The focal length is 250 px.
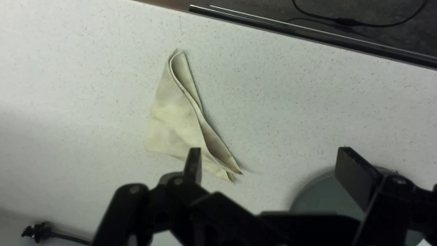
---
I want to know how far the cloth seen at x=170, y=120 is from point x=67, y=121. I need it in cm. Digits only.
22.9
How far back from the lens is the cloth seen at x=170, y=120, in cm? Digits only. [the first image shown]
46.3
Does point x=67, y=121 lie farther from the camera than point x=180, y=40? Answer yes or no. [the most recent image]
yes
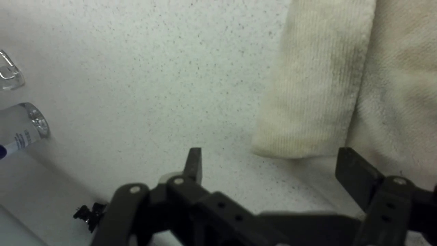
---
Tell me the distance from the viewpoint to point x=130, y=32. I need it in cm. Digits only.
25.7
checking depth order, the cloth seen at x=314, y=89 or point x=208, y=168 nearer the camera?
cloth seen at x=314, y=89
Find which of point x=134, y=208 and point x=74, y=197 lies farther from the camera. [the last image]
point x=74, y=197
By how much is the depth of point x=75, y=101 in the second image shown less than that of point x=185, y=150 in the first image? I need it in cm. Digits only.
12.3
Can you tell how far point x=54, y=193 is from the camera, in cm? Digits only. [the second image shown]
52.4
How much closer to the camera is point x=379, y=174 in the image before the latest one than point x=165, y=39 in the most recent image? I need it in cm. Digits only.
11.0
